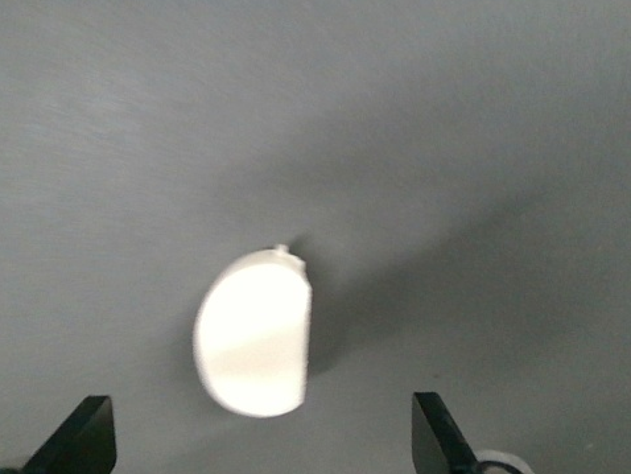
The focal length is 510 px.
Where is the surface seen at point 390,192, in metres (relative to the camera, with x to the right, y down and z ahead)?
(0.033, -0.020, 0.228)

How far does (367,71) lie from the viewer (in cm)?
21.7

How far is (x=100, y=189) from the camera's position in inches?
8.55

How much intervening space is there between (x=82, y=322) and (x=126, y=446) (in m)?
0.065

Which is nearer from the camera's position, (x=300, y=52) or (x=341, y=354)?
(x=300, y=52)

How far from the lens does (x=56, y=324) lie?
0.227m

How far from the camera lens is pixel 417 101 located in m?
0.221

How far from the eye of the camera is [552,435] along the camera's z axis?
0.257m

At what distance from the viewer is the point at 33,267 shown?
0.221 m

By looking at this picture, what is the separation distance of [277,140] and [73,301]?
0.382ft

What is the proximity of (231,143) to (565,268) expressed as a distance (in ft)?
0.536

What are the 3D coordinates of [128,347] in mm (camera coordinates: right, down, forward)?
(-86, 51, 232)

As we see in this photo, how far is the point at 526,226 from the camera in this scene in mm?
236

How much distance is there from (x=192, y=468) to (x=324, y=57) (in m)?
0.200

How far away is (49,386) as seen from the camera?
0.760 feet

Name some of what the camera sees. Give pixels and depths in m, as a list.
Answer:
- bun (254, 334): 0.205 m

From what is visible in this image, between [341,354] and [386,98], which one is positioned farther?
[341,354]

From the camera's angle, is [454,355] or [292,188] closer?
[292,188]
